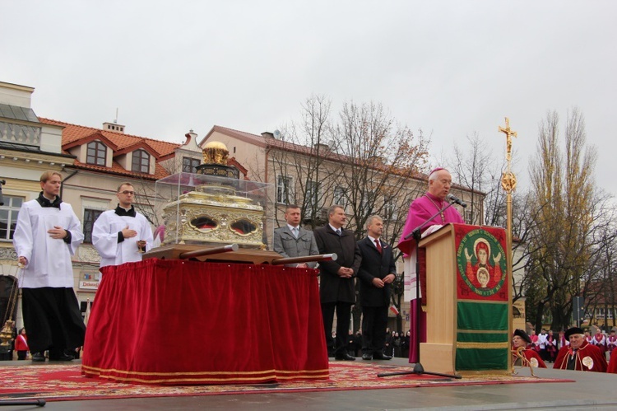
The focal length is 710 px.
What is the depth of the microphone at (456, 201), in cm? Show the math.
Edge pixels: (447, 195), (466, 207)
Physical size across the line of sight ≈ 24.2 cm
Size in the image = √((466 - 447)² + (207 - 195)²) = 22 px
Distance = focal length × physical size / size in the image = 710 × 24.2 / 22 = 781.0 cm
